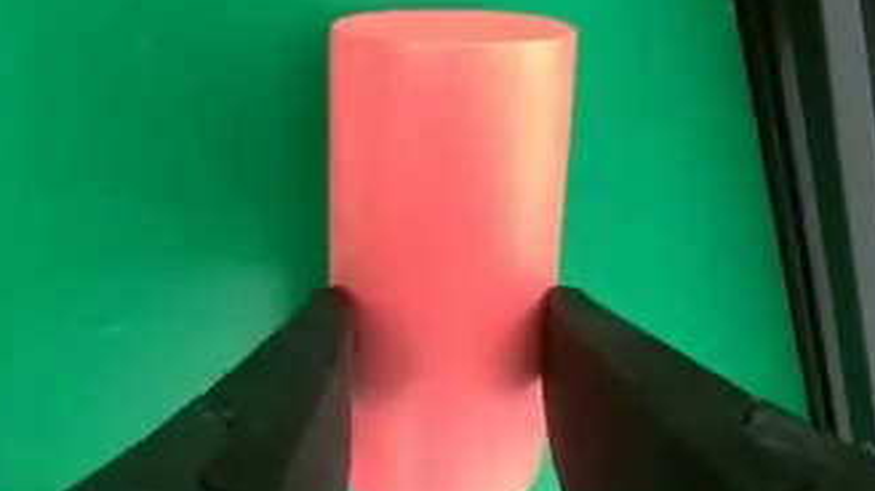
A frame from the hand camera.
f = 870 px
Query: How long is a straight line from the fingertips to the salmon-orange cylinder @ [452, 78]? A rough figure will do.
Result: 4 centimetres
